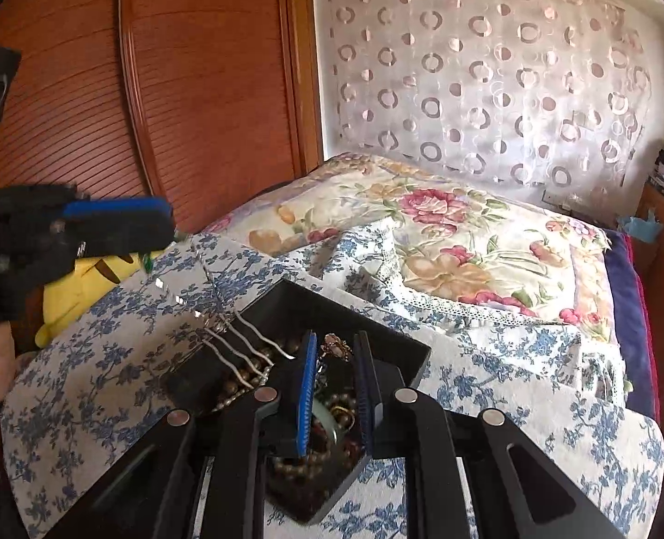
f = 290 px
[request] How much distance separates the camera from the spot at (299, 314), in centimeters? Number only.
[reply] 22.5
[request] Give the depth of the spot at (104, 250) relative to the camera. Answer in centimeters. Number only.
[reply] 8.0
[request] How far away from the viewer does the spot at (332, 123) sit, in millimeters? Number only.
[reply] 2092
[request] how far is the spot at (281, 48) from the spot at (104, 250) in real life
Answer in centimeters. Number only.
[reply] 128.1
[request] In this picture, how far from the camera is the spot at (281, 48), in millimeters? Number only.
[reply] 937
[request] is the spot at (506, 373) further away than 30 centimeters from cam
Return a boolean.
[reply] false
